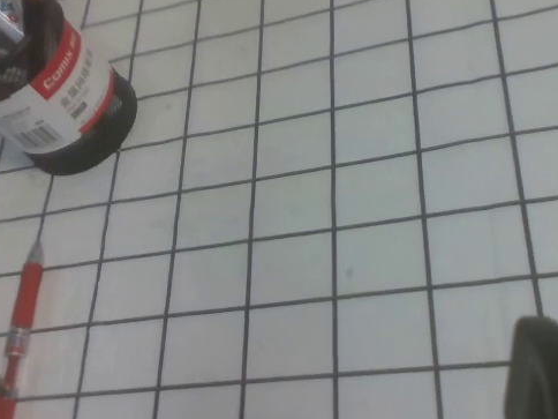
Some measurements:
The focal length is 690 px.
Depth estimate for the red pen, please. [mm] Just the number. 397
Tell me the distance between the camera and the spot at (103, 39). [mm] Just the number. 511
distance camera the spot at (45, 182)
[mm] Just the number. 463
Point to the holder, then give the depth in mm. (54, 100), 412 millimeters
